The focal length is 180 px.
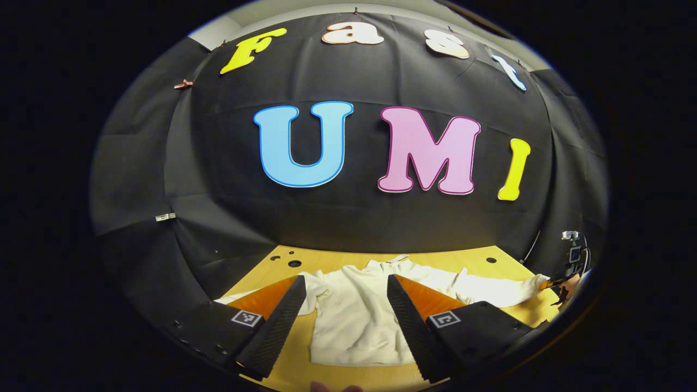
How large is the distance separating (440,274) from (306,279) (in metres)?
0.458

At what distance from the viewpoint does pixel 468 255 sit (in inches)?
23.76

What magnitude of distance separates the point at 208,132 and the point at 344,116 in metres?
0.573

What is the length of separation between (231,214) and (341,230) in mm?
488

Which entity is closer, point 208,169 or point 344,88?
point 344,88

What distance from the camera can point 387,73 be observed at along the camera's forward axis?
418mm

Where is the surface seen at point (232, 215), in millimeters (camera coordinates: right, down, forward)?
(-508, 78, 644)

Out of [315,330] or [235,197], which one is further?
[235,197]

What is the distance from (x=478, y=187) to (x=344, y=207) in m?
0.527

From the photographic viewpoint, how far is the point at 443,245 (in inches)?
25.31

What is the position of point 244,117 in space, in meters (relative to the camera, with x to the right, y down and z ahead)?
(-0.373, -0.338, 0.481)

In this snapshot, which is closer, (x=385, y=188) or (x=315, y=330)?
(x=315, y=330)

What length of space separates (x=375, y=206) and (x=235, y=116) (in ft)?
2.131

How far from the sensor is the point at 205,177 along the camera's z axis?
1.841 feet

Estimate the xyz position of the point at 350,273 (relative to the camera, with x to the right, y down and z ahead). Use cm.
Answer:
(1.0, 28.8, 56.0)

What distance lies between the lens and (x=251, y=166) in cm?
55.5

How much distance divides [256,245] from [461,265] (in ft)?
2.937

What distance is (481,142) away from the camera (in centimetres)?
46.1

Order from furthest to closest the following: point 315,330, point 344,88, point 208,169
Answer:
point 208,169 → point 344,88 → point 315,330

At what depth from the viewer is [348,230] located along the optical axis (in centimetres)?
65.4

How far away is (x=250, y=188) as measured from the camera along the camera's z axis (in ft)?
1.943

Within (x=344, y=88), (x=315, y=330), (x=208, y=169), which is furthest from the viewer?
(x=208, y=169)

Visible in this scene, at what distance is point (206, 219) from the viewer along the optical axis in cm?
56.7
